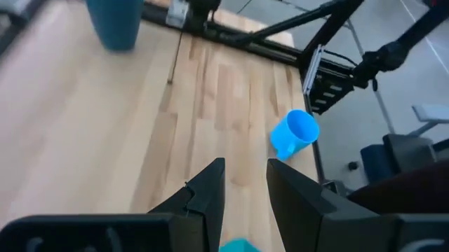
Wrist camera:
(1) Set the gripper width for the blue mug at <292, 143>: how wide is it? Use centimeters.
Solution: Approximately 7.9 centimeters
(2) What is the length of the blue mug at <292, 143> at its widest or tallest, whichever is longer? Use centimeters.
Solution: Approximately 11.4 centimeters
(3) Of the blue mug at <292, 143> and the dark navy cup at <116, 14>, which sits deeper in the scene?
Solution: The blue mug
